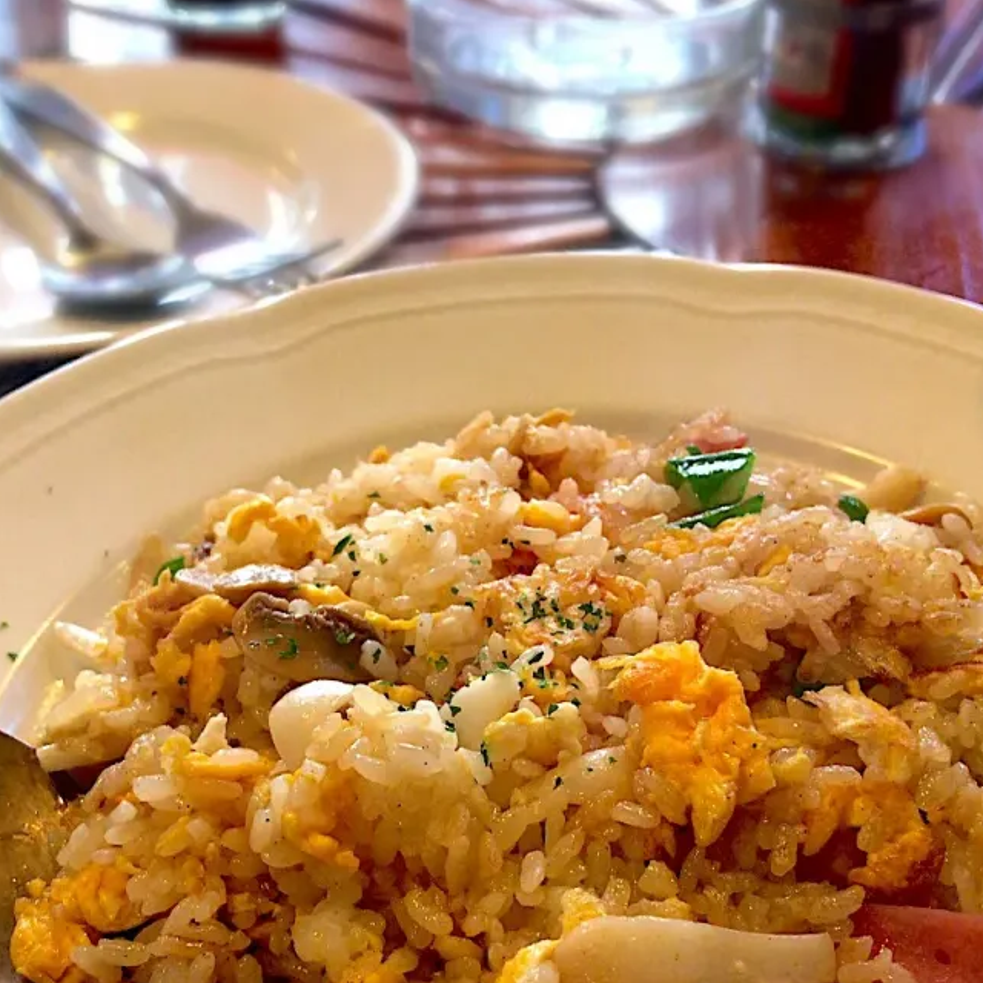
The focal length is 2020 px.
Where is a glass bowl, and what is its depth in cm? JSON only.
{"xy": [584, 37], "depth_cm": 55.4}
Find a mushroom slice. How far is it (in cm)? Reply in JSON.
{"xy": [684, 959], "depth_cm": 32.0}
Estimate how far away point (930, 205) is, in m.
0.51
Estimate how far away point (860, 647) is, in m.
0.36
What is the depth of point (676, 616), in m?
0.36
